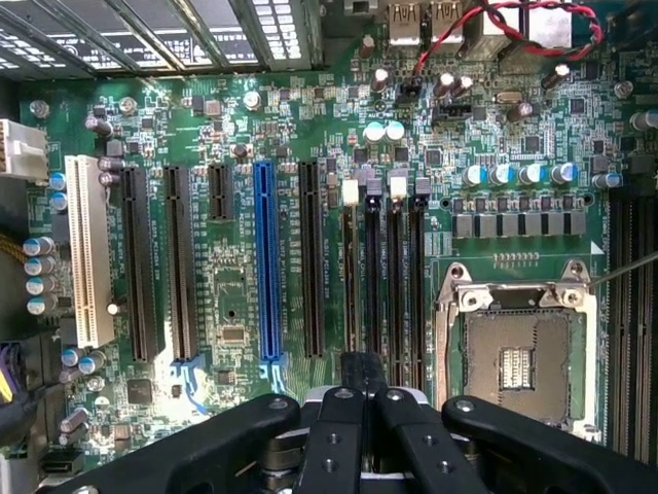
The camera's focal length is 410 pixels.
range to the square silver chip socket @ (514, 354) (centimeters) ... 19
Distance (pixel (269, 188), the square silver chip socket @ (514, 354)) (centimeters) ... 14
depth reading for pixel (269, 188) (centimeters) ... 19
